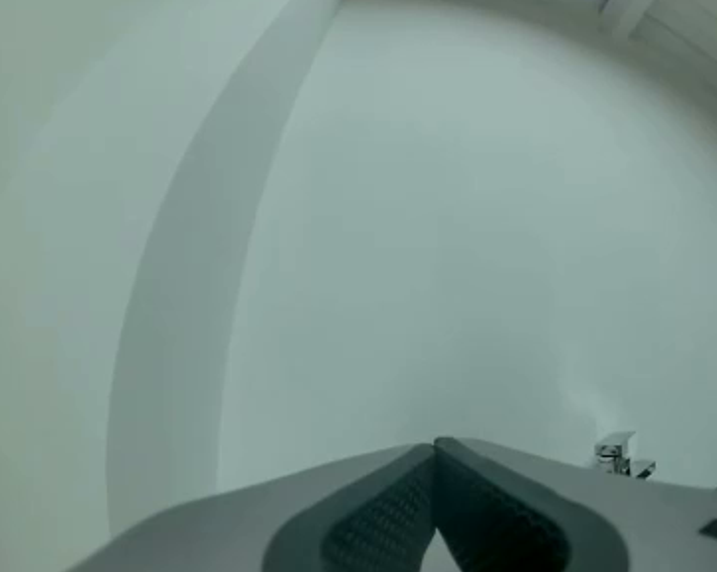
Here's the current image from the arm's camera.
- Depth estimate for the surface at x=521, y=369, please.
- 15.5 inches.
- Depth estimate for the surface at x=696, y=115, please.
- 30.5 inches.
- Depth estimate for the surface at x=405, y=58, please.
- 29.4 inches.
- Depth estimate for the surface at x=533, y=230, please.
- 19.3 inches.
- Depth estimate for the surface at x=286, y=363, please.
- 16.7 inches.
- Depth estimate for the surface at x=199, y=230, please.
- 16.3 inches.
